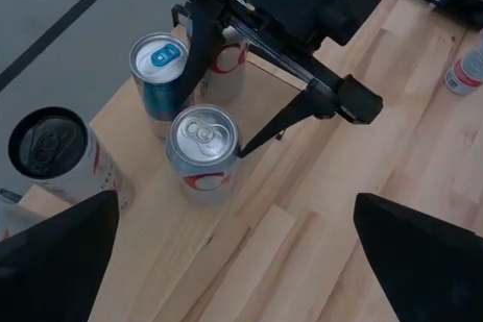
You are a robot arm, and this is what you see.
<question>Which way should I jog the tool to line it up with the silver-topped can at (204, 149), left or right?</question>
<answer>left</answer>
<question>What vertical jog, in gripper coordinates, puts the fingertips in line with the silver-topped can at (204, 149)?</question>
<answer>3.4 centimeters down</answer>
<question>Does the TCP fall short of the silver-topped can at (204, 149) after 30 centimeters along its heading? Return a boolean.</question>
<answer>false</answer>
